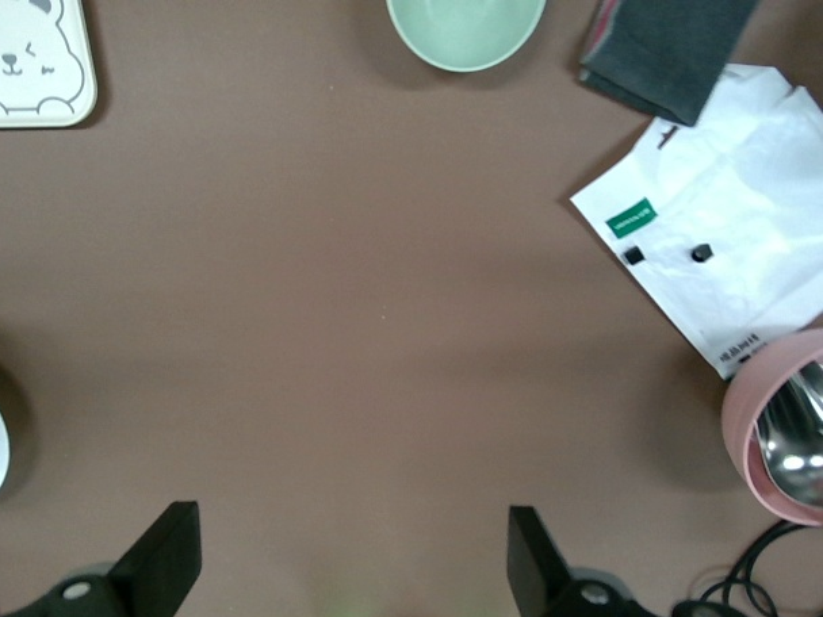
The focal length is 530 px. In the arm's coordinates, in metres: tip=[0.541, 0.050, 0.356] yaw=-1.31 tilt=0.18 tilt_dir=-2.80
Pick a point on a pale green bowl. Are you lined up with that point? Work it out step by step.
Pale green bowl: at (458, 34)
Spot straight below the gripper: (372, 280)
Gap right in the picture ≈ 0.076 m
Gap up in the picture ≈ 0.210 m
Picture right, in the arm's axes = (cos(yaw), sin(yaw)) = (cos(-1.31), sin(-1.31)) = (0.258, -0.966)
Picture up, in the arm's axes = (-sin(yaw), cos(yaw)) = (0.966, 0.258)
Move = gap right × picture right + gap up × picture up = 0.076 × (0.258, -0.966) + 0.210 × (0.966, 0.258) = (0.222, -0.019) m
Target = tip + move = (0.541, 0.050) + (0.222, -0.019) = (0.763, 0.031) m
Distance to move = √(0.222² + (-0.019)²) = 0.223 m
Lined up (within 0.02 m)? 0.223 ≥ 0.02, so no
